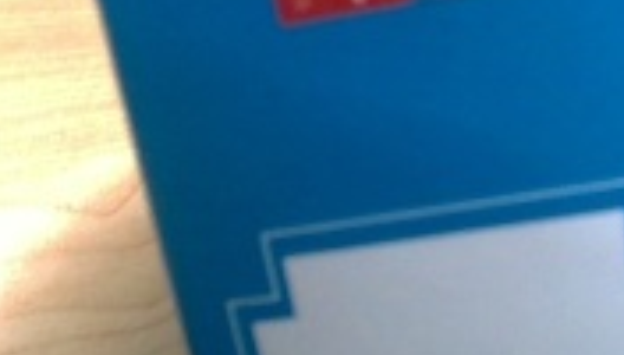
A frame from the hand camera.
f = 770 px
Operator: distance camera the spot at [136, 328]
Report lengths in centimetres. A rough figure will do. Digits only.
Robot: 18
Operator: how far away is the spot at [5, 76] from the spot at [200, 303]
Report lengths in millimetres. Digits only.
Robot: 162
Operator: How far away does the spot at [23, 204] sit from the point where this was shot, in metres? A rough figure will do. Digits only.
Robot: 0.18
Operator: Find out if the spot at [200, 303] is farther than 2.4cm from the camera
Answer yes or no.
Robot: yes
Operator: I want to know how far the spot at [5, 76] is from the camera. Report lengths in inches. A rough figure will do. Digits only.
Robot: 8
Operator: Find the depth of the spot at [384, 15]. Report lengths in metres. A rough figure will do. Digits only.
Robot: 0.05
